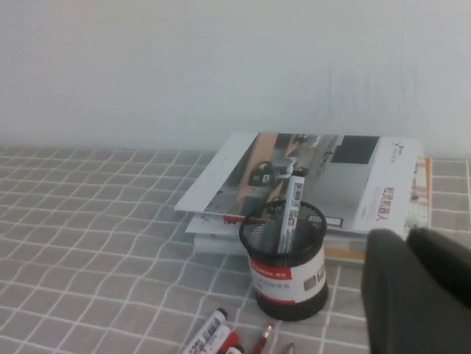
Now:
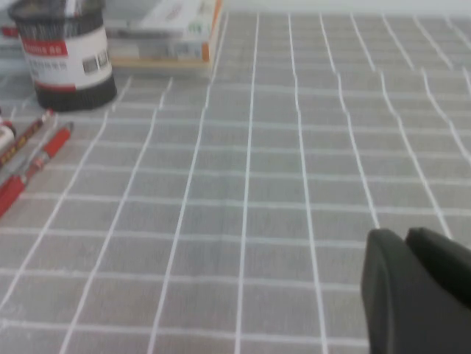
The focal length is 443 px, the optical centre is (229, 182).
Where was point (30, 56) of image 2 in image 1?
[257, 273]
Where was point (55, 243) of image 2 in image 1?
out of view
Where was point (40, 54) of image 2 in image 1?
[267, 276]
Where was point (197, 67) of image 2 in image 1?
hidden
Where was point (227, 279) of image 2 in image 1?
out of view
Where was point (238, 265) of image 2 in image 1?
out of view
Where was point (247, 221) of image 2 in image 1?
out of view
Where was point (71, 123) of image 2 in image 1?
[292, 345]
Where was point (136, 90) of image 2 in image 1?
[347, 289]
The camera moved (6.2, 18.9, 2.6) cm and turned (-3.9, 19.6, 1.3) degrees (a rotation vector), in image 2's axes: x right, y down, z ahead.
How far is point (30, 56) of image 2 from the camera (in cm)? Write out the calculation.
Same point in image 1: (257, 273)
Lens distortion: small
Without the rotation = (257, 273) rotated by (3.9, -19.6, -1.3) degrees = (104, 246)
Parallax in y = 246 - 56 = 190 px
Pixels from centre = 246 - 182 = 64 px
Depth = (focal length × move down - pixels from centre × move ahead) / parallax = (443 × 18.9 - 64 × 2.6) / 190 = (8372.7 - 166.4) / 190 = 8206.3 / 190 = 43.2 cm
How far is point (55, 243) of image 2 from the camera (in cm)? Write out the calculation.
Same point in image 1: out of view, so can't triangulate
Depth by eye ≈ 31.3 cm
